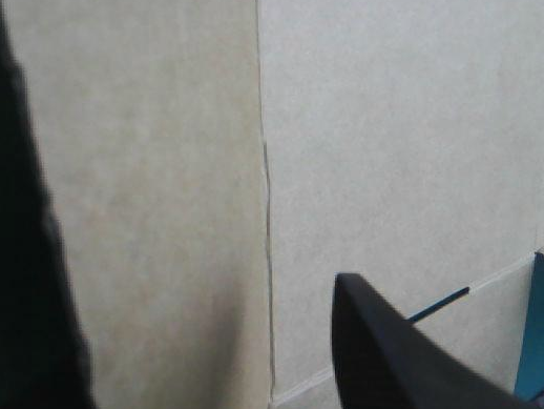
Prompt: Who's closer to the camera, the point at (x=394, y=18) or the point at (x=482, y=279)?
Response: the point at (x=394, y=18)

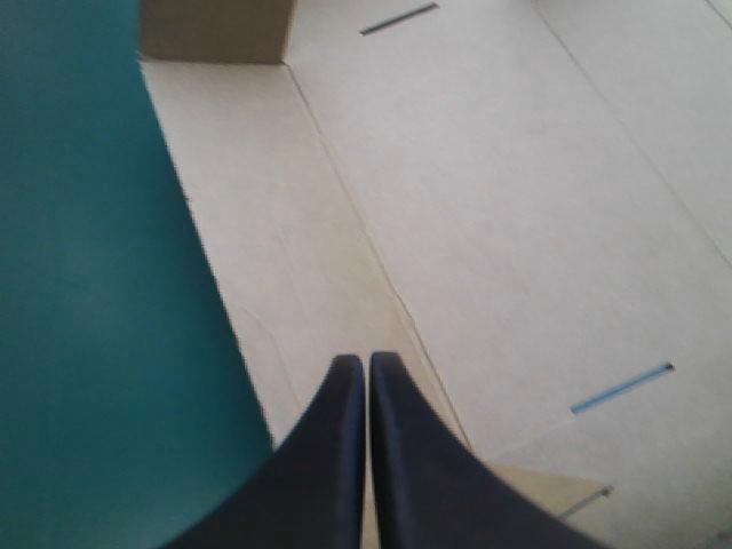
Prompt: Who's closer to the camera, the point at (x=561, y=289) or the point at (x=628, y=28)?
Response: the point at (x=561, y=289)

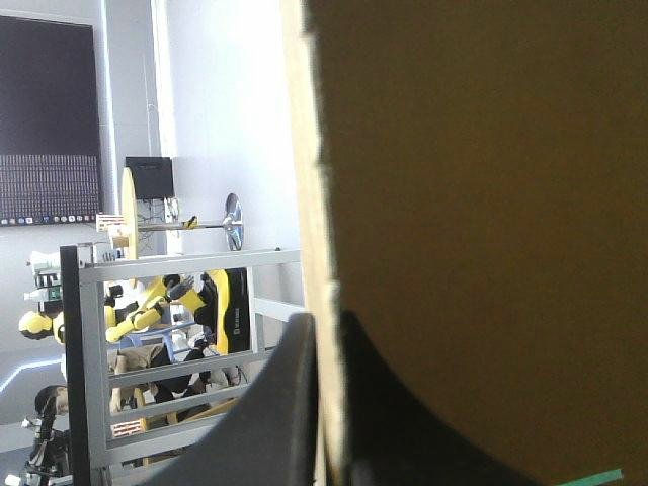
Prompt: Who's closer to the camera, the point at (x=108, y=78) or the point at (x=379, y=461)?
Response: the point at (x=379, y=461)

